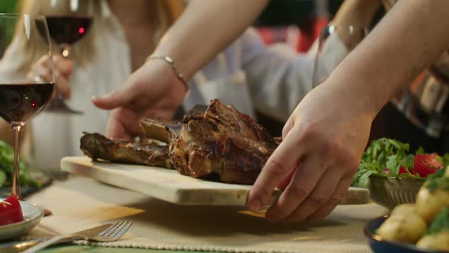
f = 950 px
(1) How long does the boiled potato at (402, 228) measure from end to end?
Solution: 0.06 m.
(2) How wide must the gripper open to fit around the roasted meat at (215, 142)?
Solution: 0.11 m.
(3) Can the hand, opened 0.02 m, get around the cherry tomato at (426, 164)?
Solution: No.
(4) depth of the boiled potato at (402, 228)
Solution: 1.14 m.
